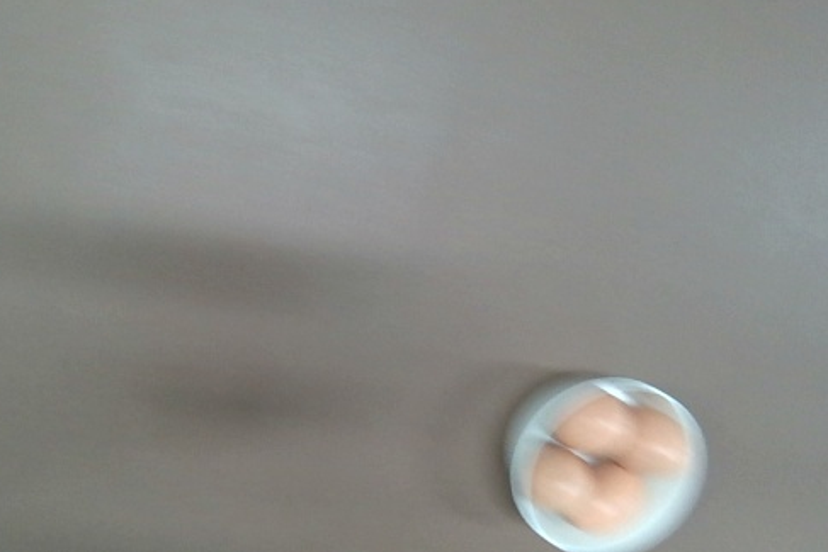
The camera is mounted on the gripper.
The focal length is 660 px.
Prompt: At the same range, which of the brown egg at column 597, row 427 or the egg bowl at column 670, row 495 would return more points to a depth camera?
Response: the egg bowl

Prompt: Would panning the wrist camera slightly right bring the egg bowl at column 670, row 495 nearer the image centre?
Response: yes

